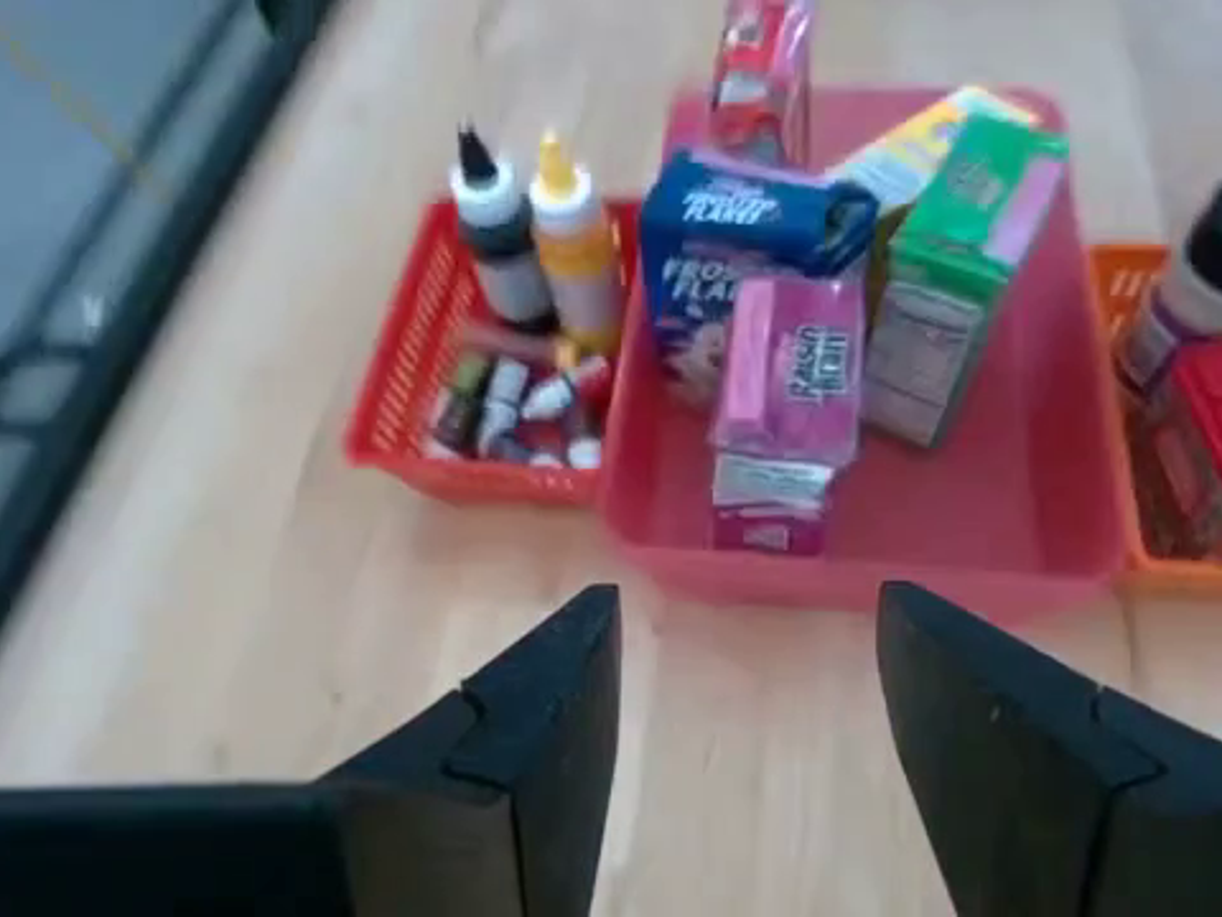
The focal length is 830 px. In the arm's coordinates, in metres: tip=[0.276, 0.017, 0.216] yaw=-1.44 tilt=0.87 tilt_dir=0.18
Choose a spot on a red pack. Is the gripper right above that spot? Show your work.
Red pack: pixel (759, 72)
Where the gripper would land: (732, 820)
Error right in the image ≈ 0.019 m
Error up in the image ≈ 0.254 m
Image right, in the arm's axes = (cos(yaw), sin(yaw)) = (cos(-1.44), sin(-1.44)) = (0.130, -0.991)
Image up, in the arm's axes = (-sin(yaw), cos(yaw)) = (0.991, 0.130)
Move = error right × image right + error up × image up = 0.019 × (0.130, -0.991) + 0.254 × (0.991, 0.130) = (0.254, 0.014) m
New position = tip + move = (0.276, 0.017) + (0.254, 0.014) = (0.530, 0.031) m
Length of the move = √(0.254² + 0.014²) = 0.254 m
Lined up (within 0.02 m)? 0.254 ≥ 0.02, so no
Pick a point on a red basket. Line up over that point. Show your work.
Red basket: pixel (439, 301)
Where the gripper would land: (732, 820)
Error right in the image ≈ -0.136 m
Error up in the image ≈ 0.234 m
Image right, in the arm's axes = (cos(yaw), sin(yaw)) = (cos(-1.44), sin(-1.44)) = (0.130, -0.991)
Image up, in the arm's axes = (-sin(yaw), cos(yaw)) = (0.991, 0.130)
Move = error right × image right + error up × image up = -0.136 × (0.130, -0.991) + 0.234 × (0.991, 0.130) = (0.214, 0.165) m
New position = tip + move = (0.276, 0.017) + (0.214, 0.165) = (0.490, 0.182) m
Length of the move = √(0.214² + 0.165²) = 0.270 m
Lined up before moving (within 0.02 m)? 0.270 ≥ 0.02, so no
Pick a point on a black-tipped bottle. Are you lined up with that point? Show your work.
Black-tipped bottle: pixel (495, 212)
Where the gripper would land: (732, 820)
Error right in the image ≈ -0.093 m
Error up in the image ≈ 0.230 m
Image right, in the arm's axes = (cos(yaw), sin(yaw)) = (cos(-1.44), sin(-1.44)) = (0.130, -0.991)
Image up, in the arm's axes = (-sin(yaw), cos(yaw)) = (0.991, 0.130)
Move = error right × image right + error up × image up = -0.093 × (0.130, -0.991) + 0.230 × (0.991, 0.130) = (0.216, 0.122) m
New position = tip + move = (0.276, 0.017) + (0.216, 0.122) = (0.492, 0.139) m
Length of the move = √(0.216² + 0.122²) = 0.248 m
Lined up (within 0.02 m)? 0.248 ≥ 0.02, so no
